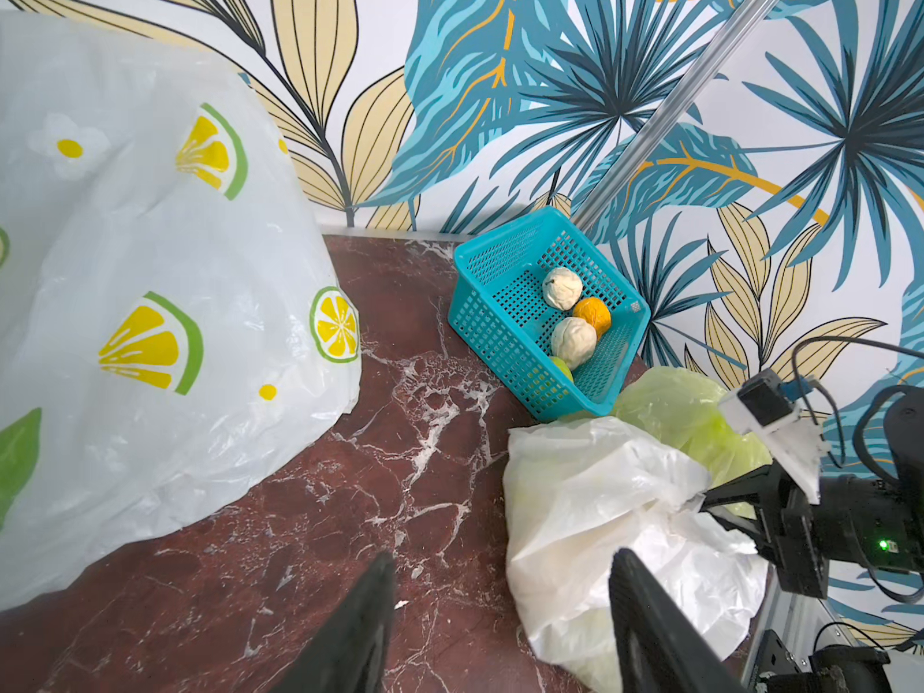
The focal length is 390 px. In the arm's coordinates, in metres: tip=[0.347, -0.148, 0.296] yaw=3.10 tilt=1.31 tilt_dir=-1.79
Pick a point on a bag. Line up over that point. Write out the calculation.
Bag: at (602, 489)
Where the gripper would land: (276, 687)
Offset right in the picture ≈ 0.206 m
Offset up in the picture ≈ 0.134 m
Picture right, in the arm's axes = (cos(yaw), sin(yaw)) = (cos(3.10), sin(3.10)) = (-0.999, 0.042)
Picture up, in the arm's axes = (-sin(yaw), cos(yaw)) = (-0.042, -0.999)
Move = offset right * picture right + offset up * picture up = 0.206 * (-0.999, 0.042) + 0.134 * (-0.042, -0.999) = (-0.211, -0.125) m
Goal = tip + move = (0.347, -0.148) + (-0.211, -0.125) = (0.136, -0.273) m
Length of the move = sqrt((-0.211)^2 + (-0.125)^2) = 0.245 m
Lined up before moving (within 0.02 m)? 0.245 >= 0.02, so no
